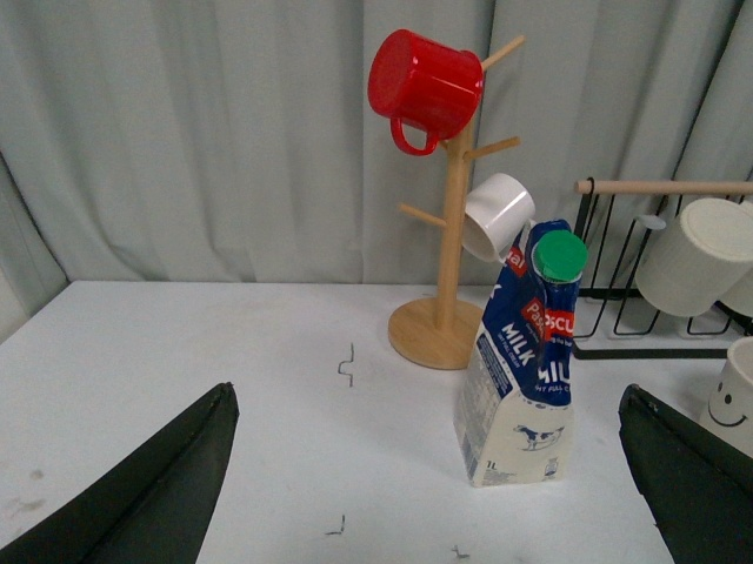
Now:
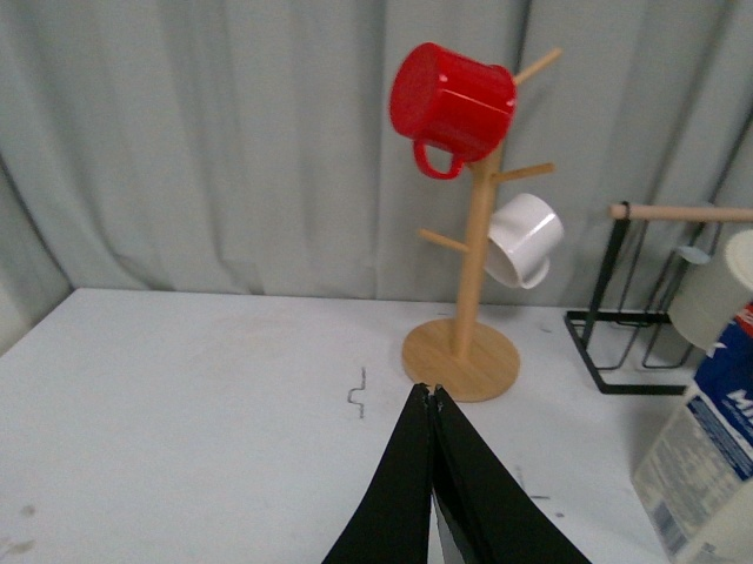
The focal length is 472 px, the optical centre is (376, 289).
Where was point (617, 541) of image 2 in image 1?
[589, 482]
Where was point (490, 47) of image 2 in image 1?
[460, 38]
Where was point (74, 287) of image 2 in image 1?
[71, 279]
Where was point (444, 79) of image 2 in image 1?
[416, 61]
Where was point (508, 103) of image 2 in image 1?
[477, 85]
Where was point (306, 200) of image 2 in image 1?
[294, 186]
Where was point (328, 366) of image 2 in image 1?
[319, 342]
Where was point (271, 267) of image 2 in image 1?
[262, 253]
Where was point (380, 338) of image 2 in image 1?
[368, 318]
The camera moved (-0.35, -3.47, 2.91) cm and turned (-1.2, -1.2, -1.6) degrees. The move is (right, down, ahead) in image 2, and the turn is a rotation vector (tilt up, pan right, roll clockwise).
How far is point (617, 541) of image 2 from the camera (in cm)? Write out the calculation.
Match in image 1: (589, 482)
Lens distortion: small
Corrected for the turn = (589, 482) rotated by (1.2, 1.2, 1.6) degrees = (594, 478)
Parallax in y = 478 - 541 = -63 px
Pixels from centre = 478 - 289 = 189 px
Depth = (focal length * move down - pixels from centre * move ahead) / parallax = (472 * (-3.47) - 189 * 2.91) / (-63) = (-1637.84 - 549.99) / (-63) = -2187.83 / (-63) = 34.7 cm
